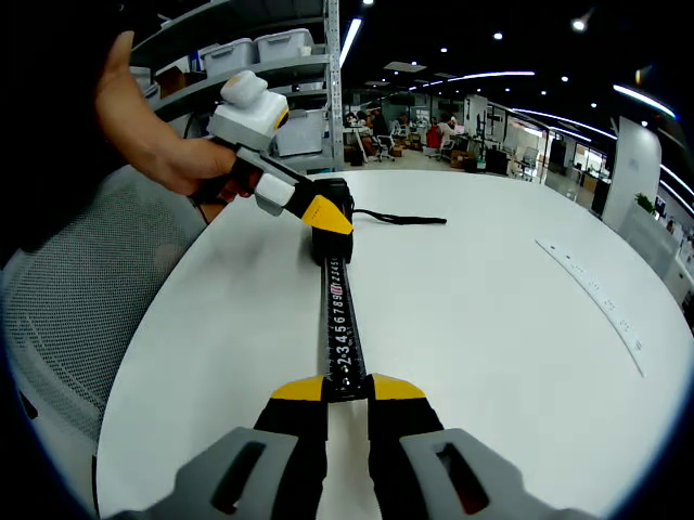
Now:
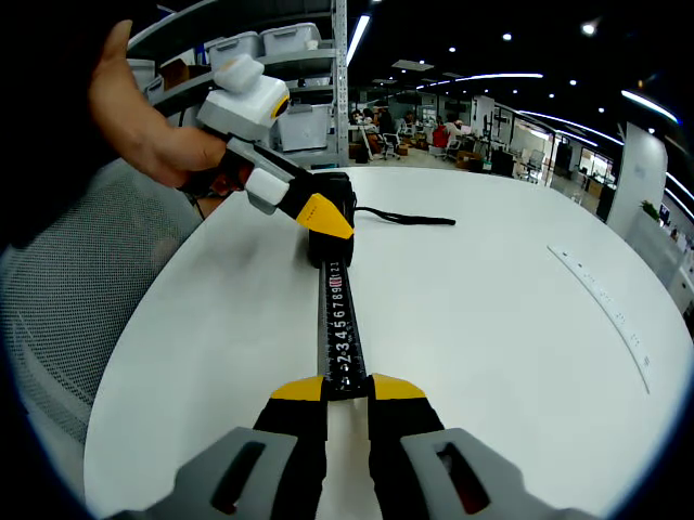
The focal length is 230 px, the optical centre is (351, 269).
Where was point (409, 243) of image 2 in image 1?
[405, 241]
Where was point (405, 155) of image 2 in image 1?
[399, 156]
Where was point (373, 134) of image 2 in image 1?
[367, 137]
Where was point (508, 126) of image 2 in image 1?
[501, 124]
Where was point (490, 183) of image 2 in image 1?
[485, 182]
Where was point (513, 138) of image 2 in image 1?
[506, 136]
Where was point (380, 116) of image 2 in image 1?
[373, 118]
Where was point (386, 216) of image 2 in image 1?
[381, 217]
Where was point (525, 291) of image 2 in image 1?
[516, 282]
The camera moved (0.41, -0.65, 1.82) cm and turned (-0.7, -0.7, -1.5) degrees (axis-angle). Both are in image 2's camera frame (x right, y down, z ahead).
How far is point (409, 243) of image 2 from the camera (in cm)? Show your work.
Match in image 1: (405, 241)
Lens distortion: small
Without the rotation = (405, 241) rotated by (0.7, 0.7, 1.5) degrees = (409, 240)
Parallax in y = 240 − 243 = -3 px, too small to triangulate
Depth ≈ 27.2 cm
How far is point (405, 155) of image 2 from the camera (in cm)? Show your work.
Match in image 1: (399, 156)
Lens distortion: too large to triangulate
Depth ≈ 441.4 cm
